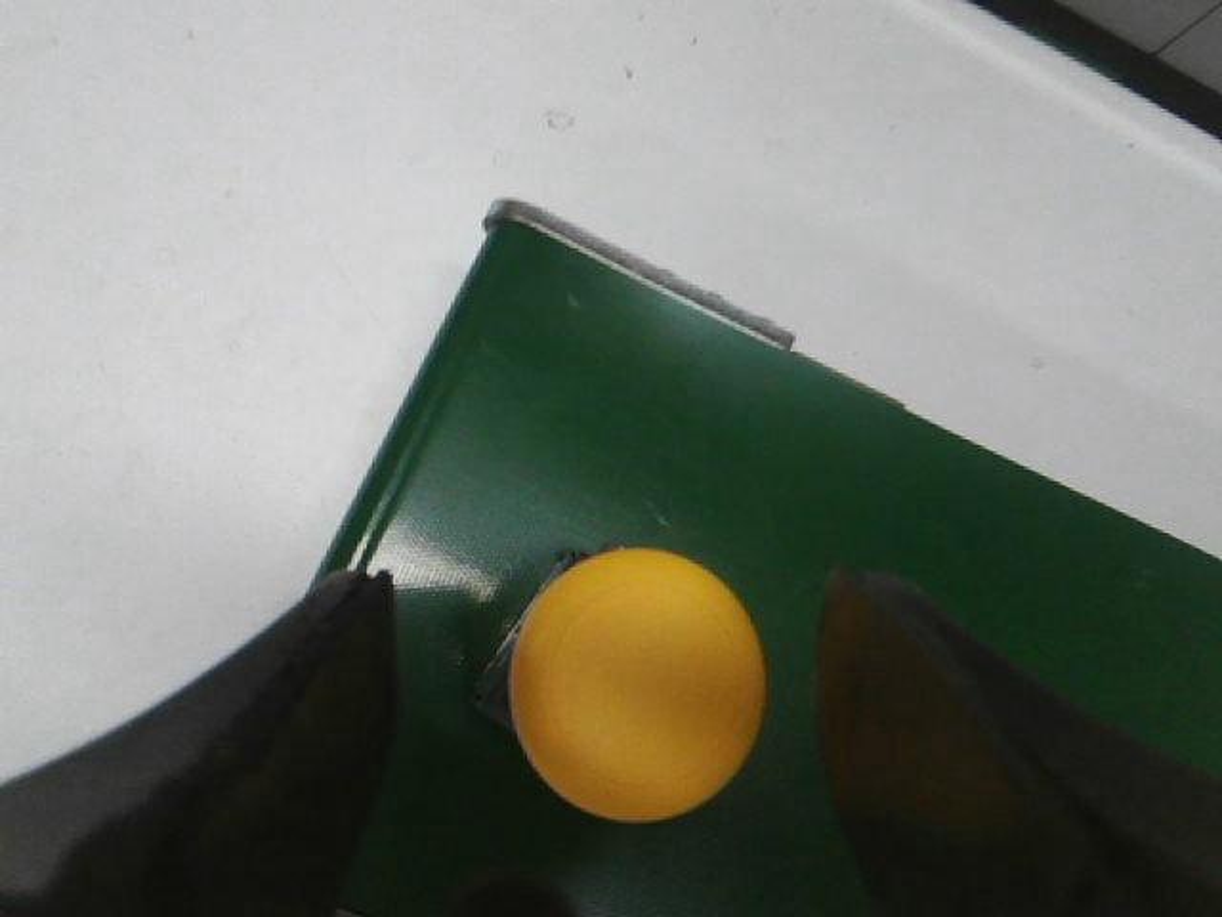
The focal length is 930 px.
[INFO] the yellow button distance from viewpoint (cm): 12.9
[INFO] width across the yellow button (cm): 3.8
